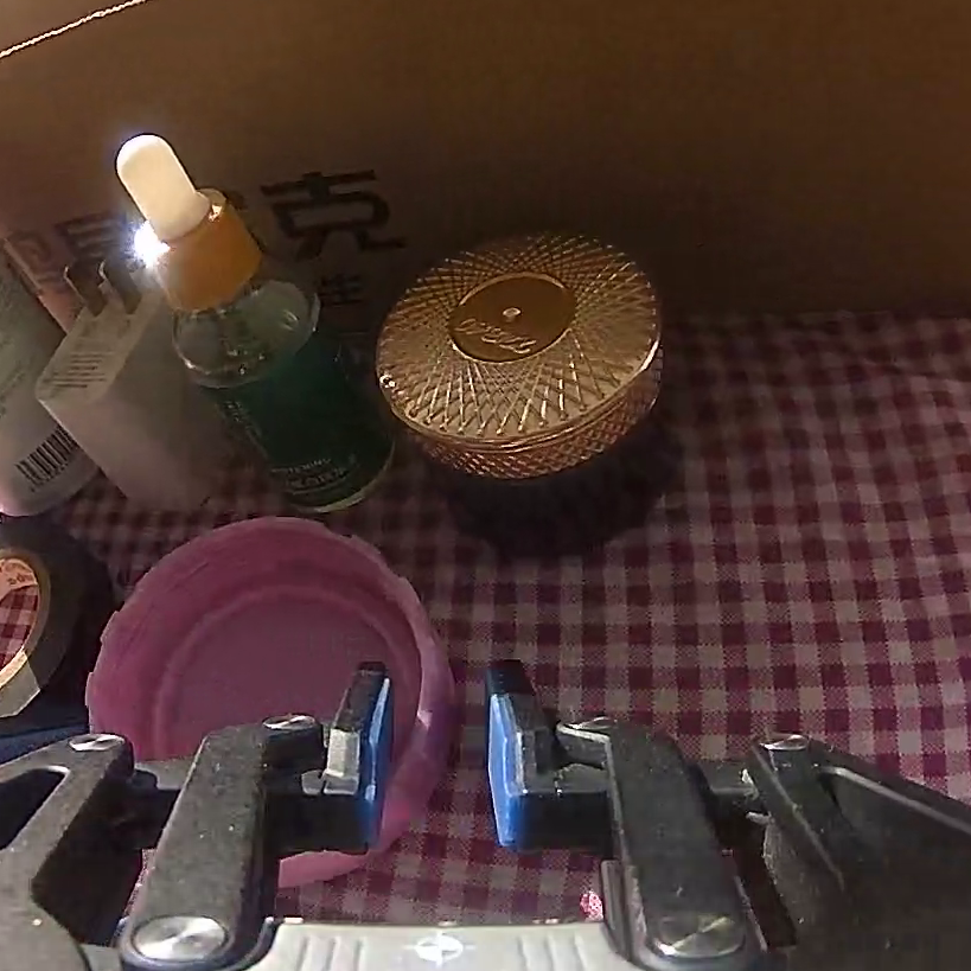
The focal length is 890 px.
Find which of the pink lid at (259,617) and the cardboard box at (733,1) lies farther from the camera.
My answer is the pink lid.
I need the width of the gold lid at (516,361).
Just about 0.052 metres.
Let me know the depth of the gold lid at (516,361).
0.155 metres from the camera.
